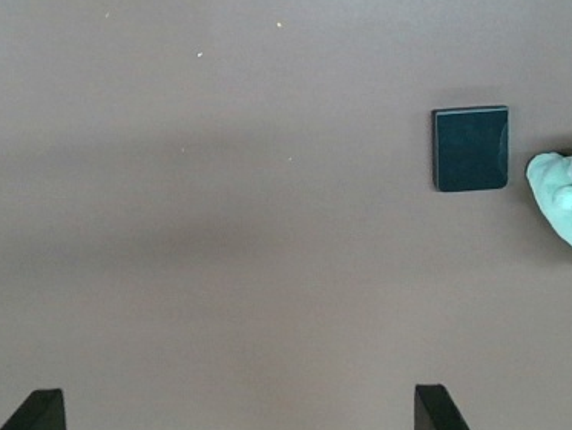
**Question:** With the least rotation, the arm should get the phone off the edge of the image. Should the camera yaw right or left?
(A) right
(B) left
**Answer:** (B) left

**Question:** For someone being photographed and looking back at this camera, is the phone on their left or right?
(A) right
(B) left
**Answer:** (B) left

